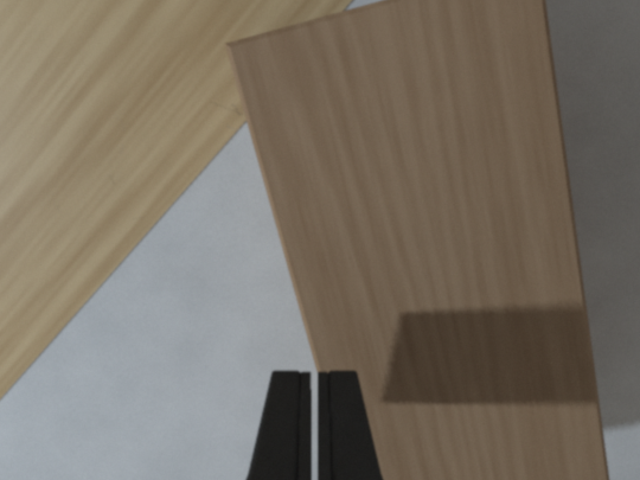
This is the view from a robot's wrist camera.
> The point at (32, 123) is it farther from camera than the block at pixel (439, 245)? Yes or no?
Yes
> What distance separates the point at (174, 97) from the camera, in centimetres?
16.8 centimetres
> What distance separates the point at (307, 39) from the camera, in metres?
0.115 metres
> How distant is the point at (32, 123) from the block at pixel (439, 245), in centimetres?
11.4 centimetres
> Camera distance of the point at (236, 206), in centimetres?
17.7 centimetres
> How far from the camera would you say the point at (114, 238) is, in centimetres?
18.0 centimetres
